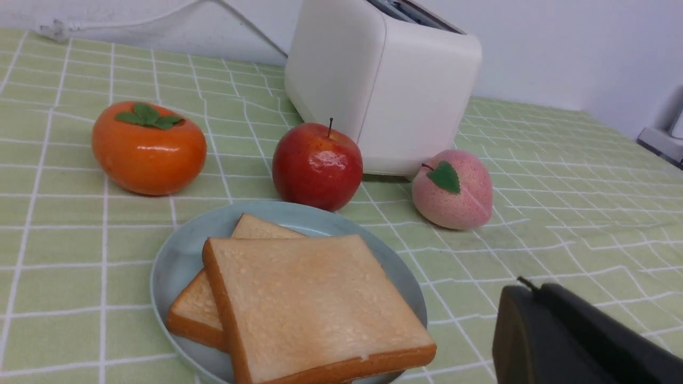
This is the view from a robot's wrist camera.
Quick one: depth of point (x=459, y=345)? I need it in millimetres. The depth is 349 mm.
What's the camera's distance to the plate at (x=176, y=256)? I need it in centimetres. It's roughly 33.2 cm from the lens.
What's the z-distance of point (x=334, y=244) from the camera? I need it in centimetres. Its depth is about 34.9 cm.
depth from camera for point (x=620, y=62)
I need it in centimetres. Around 105.5 cm.
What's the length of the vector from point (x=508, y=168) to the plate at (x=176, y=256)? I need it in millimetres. roughly 489 mm
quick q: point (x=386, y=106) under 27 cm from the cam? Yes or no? no
